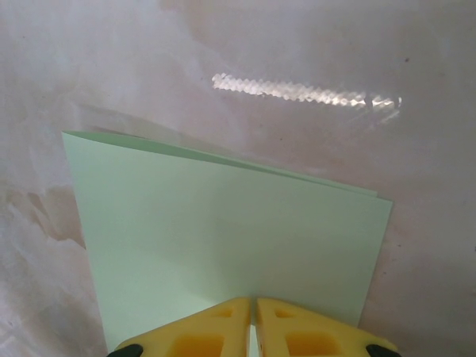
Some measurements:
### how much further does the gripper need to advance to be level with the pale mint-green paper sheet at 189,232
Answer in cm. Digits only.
1.3

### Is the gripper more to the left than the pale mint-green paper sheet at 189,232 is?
No

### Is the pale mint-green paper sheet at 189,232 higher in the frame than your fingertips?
Yes

